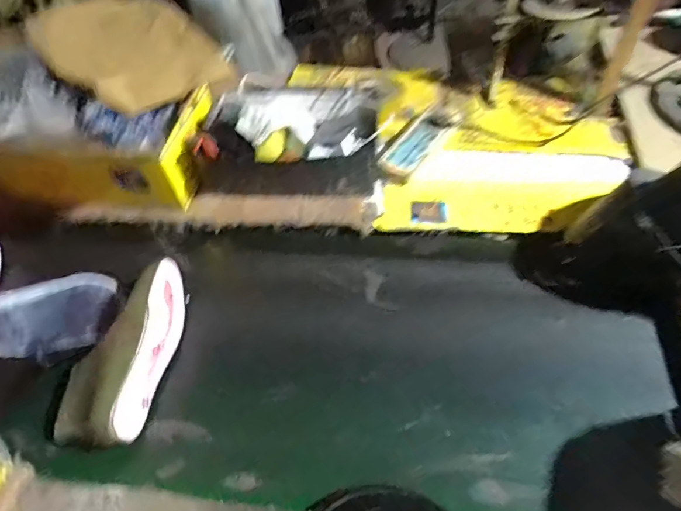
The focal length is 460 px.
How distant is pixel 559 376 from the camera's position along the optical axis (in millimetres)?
633

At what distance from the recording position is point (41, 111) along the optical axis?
0.694 meters

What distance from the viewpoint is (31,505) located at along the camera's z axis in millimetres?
547

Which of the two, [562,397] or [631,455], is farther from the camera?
[562,397]

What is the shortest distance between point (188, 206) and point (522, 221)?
60.0 cm

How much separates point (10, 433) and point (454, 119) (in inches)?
35.51

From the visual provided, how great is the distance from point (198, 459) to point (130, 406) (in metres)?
0.116

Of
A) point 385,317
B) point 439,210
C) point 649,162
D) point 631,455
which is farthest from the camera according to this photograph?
point 649,162

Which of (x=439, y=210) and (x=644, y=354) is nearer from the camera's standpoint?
(x=644, y=354)

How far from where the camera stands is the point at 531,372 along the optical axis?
644 millimetres

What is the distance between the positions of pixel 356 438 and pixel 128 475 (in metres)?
0.293

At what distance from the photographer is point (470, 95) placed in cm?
105.9

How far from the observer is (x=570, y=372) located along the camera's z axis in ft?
2.074

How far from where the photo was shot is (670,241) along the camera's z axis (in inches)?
23.53

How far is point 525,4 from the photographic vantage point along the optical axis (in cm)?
92.7

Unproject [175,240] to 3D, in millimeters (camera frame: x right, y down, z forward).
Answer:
(-302, -27, 837)

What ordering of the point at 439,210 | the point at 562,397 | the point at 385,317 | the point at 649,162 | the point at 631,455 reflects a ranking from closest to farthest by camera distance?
the point at 631,455 < the point at 562,397 < the point at 385,317 < the point at 439,210 < the point at 649,162

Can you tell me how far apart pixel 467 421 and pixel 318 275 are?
1.049 feet

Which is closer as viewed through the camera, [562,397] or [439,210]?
[562,397]

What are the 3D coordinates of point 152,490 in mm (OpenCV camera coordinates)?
(-228, 285, 556)

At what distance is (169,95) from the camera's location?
2.409 ft

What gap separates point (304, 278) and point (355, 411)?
0.786ft

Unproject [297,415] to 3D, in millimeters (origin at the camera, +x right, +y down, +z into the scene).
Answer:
(-58, 217, 622)
